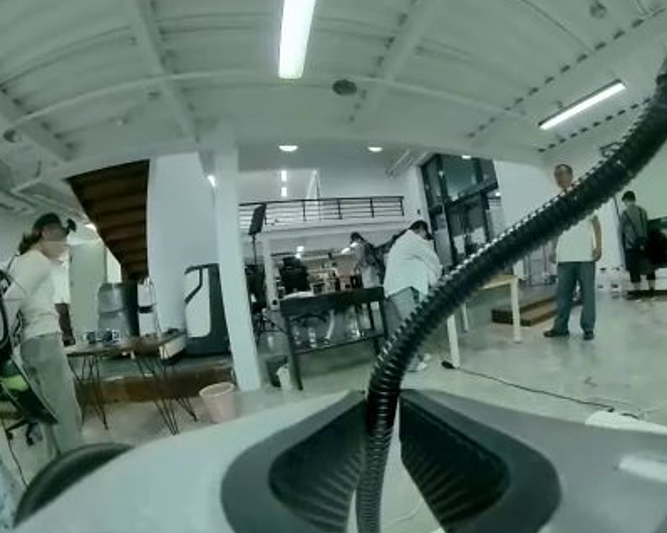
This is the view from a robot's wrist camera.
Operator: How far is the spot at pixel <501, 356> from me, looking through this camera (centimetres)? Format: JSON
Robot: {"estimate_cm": 204}
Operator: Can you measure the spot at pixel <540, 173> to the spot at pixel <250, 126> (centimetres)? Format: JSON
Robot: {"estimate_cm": 511}
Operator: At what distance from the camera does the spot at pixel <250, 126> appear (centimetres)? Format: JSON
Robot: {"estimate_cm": 270}
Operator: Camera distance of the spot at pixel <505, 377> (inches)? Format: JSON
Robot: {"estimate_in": 64}
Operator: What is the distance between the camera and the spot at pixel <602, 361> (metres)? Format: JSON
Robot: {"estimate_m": 1.27}
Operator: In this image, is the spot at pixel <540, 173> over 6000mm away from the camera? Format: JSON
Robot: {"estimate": false}
